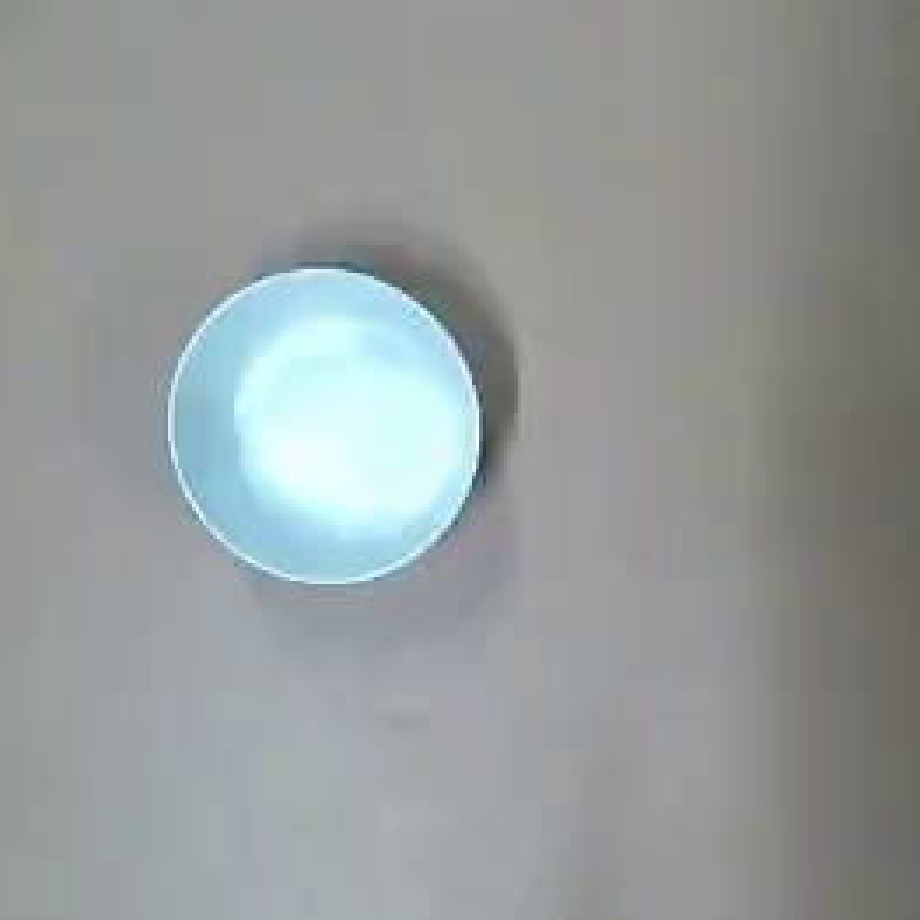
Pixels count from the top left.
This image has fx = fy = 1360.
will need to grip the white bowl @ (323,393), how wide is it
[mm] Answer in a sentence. Measured across, the white bowl @ (323,393) comes to 121 mm.
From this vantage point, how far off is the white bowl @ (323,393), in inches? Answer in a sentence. The range from the camera to the white bowl @ (323,393) is 21.8 in.
